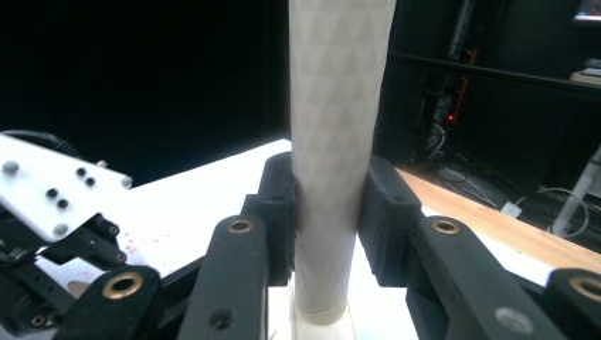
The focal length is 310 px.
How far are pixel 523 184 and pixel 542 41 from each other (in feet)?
2.233

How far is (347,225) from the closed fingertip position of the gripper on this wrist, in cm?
2.1

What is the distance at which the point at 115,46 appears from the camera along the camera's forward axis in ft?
2.946

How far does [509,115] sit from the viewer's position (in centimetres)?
154.7

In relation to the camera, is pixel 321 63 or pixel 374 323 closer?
pixel 321 63

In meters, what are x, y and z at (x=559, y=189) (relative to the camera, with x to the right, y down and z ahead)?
(1.141, 0.086, 1.345)

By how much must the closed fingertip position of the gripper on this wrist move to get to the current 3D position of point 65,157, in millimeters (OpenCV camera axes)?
(-137, -13, 55)

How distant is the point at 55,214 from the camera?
0.153m

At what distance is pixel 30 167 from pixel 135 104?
3.173 feet

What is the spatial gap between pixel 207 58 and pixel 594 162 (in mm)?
1559

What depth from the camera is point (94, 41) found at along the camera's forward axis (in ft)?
2.802

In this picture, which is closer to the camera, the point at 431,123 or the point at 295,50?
the point at 295,50

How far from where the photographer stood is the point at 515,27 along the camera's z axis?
150.8 centimetres

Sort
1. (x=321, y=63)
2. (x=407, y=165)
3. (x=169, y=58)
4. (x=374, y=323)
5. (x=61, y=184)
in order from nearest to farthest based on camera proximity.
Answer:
(x=321, y=63) < (x=61, y=184) < (x=374, y=323) < (x=169, y=58) < (x=407, y=165)

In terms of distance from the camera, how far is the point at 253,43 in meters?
1.271

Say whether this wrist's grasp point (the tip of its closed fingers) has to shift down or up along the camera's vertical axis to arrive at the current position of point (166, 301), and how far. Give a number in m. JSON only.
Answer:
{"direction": "down", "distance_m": 0.021}

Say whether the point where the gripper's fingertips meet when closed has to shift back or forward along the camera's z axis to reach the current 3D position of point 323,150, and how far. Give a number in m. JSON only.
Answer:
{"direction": "back", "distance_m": 0.033}

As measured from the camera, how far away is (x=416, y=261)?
0.247 feet

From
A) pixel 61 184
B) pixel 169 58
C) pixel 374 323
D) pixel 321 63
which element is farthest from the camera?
pixel 169 58

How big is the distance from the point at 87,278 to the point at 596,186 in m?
1.705

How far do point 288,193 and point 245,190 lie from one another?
0.350 m

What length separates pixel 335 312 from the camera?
0.131m

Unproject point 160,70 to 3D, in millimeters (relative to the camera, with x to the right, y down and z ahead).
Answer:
(-466, -334, 1029)

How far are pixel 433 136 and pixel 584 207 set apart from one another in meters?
0.744

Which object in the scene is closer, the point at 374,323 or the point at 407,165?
the point at 374,323

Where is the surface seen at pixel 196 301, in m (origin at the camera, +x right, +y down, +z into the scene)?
(-0.017, 0.022, 0.051)

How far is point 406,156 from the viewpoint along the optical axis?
160.4cm
